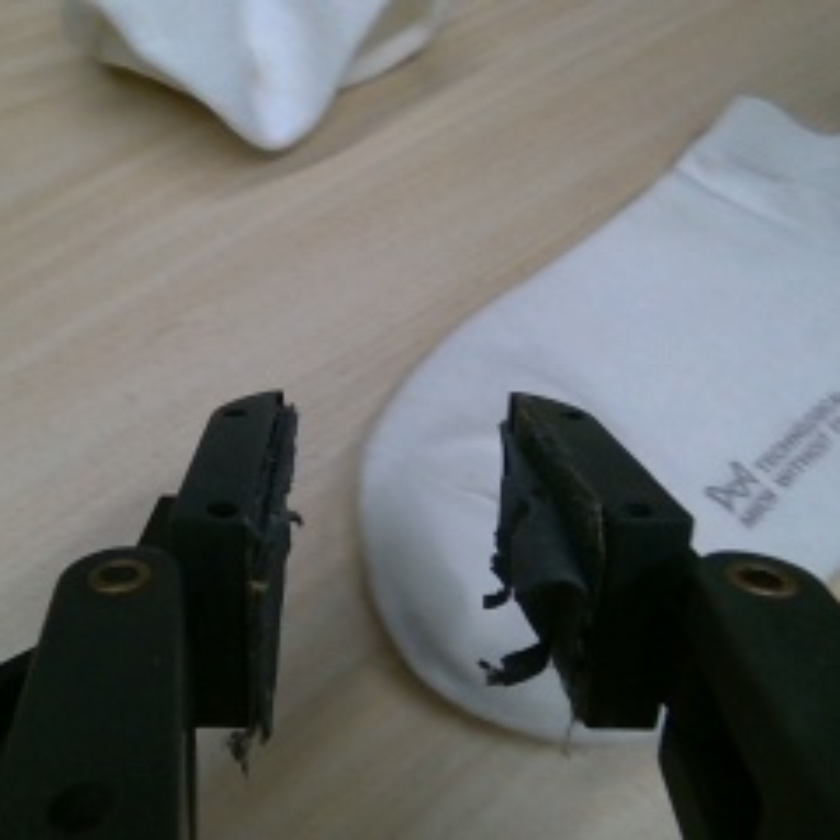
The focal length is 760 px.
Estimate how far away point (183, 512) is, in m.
0.076
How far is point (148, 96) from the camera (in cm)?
18.3
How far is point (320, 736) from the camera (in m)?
0.120
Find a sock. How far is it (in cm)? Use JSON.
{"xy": [792, 313], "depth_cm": 17.2}
